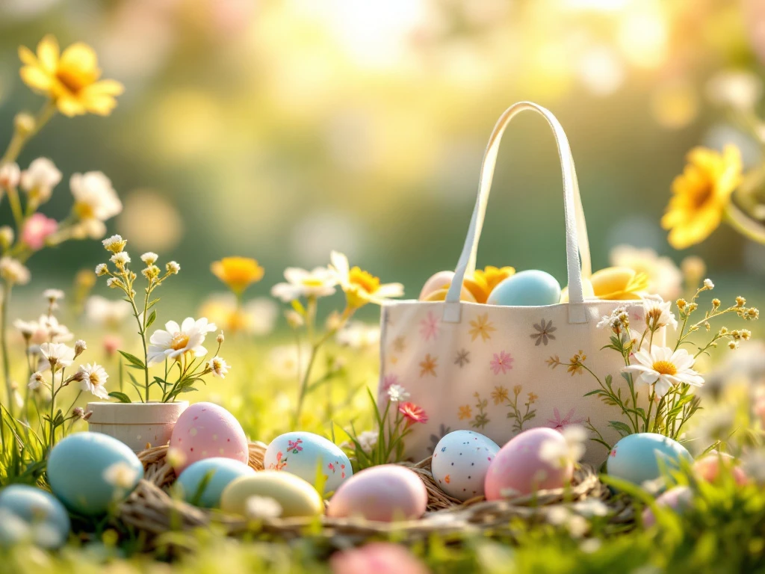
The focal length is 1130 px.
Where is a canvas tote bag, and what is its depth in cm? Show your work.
Pixel: (503, 341)
Edge pixels: (423, 457), (568, 141)
Size in pixels = √((568 - 423)² + (457 - 141)²) = 348 px
Actual size ≈ 25.4 cm
Depth = focal length × actual size / size in pixels = 1130 × 25.4 / 348 = 82.5 cm
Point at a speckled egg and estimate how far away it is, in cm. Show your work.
Pixel: (275, 489)
Edge pixels: (223, 490), (320, 498)
Size in pixels = √((320 - 223)² + (498 - 490)²) = 97 px
Actual size ≈ 5.7 cm
Depth = focal length × actual size / size in pixels = 1130 × 5.7 / 97 = 66.4 cm
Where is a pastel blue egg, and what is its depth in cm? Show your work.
Pixel: (93, 472)
Edge pixels: (48, 473), (142, 471)
Size in pixels = √((142 - 48)² + (473 - 471)²) = 94 px
Actual size ≈ 5.6 cm
Depth = focal length × actual size / size in pixels = 1130 × 5.6 / 94 = 67.3 cm
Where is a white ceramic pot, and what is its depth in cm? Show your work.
Pixel: (136, 421)
Edge pixels: (88, 421), (174, 421)
Size in pixels = 174 - 88 = 86 px
Actual size ≈ 5.8 cm
Depth = focal length × actual size / size in pixels = 1130 × 5.8 / 86 = 76.2 cm
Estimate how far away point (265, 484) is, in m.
0.661
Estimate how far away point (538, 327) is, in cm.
81.0
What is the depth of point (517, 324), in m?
0.816
